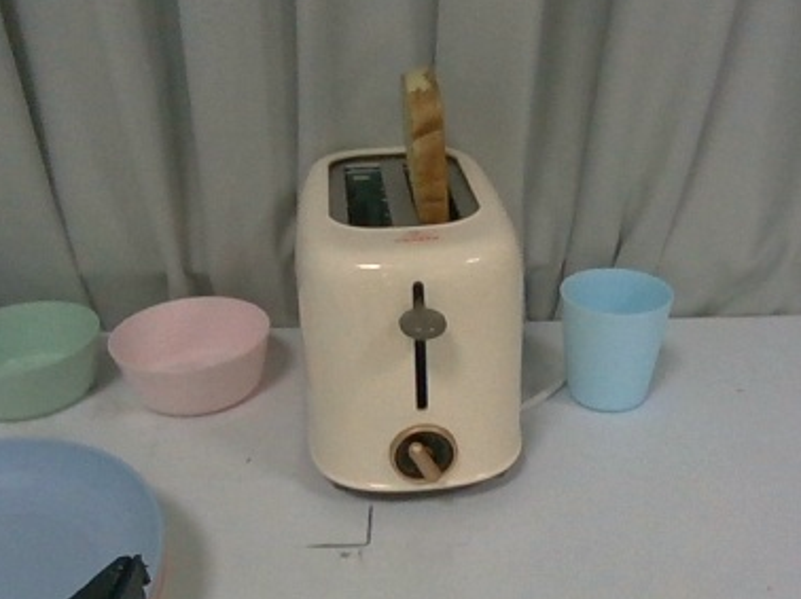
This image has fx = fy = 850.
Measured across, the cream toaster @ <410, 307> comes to 0.126 meters.
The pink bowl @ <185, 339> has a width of 0.115 meters.
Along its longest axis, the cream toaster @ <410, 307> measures 0.190 meters.
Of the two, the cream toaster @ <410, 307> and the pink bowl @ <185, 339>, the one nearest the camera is the cream toaster.
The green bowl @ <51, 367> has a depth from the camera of 0.608 meters.
